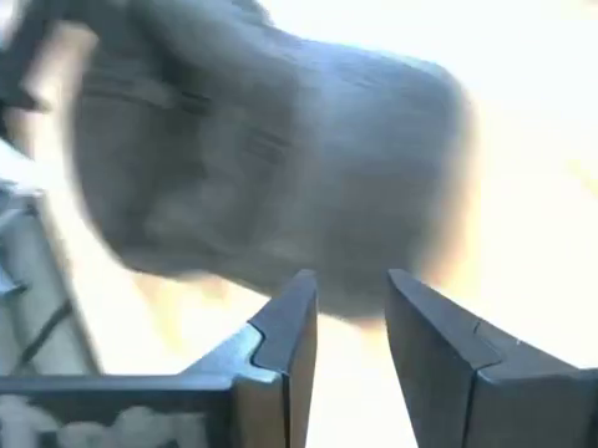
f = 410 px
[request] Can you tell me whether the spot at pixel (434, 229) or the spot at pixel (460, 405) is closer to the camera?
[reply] The spot at pixel (460, 405)
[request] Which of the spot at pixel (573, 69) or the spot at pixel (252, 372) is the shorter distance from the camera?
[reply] The spot at pixel (252, 372)
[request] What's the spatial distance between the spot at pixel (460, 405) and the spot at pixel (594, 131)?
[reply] Around 14.9 cm
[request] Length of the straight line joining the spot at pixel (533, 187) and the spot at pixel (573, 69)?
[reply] Around 5.2 cm
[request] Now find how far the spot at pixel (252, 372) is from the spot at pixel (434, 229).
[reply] Around 14.4 cm
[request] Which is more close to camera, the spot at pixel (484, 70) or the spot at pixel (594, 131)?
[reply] The spot at pixel (594, 131)
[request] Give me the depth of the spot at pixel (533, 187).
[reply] Around 16.7 cm
